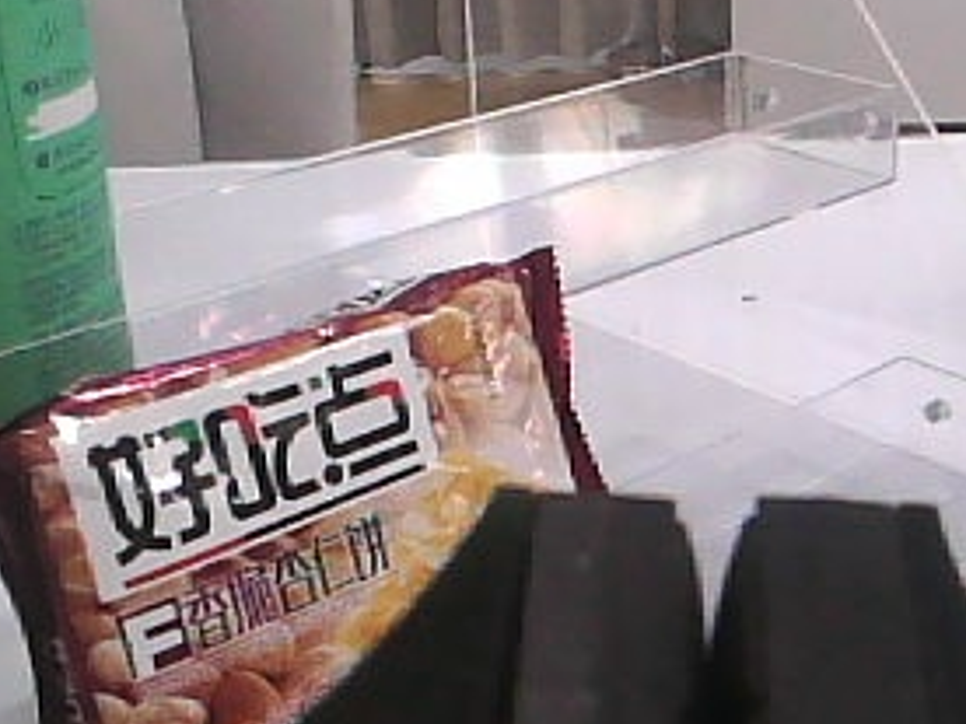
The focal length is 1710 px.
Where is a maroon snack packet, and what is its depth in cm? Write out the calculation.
Location: (211, 526)
Edges: (31, 639), (588, 451)
Size in pixels = sqrt((588 - 31)^2 + (639 - 451)^2) = 588 px
Real size ≈ 13.0 cm
Depth = focal length * real size / size in pixels = 1710 * 13.0 / 588 = 37.8 cm
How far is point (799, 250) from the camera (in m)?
0.78
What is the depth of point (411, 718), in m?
0.09
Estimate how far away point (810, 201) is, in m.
0.52
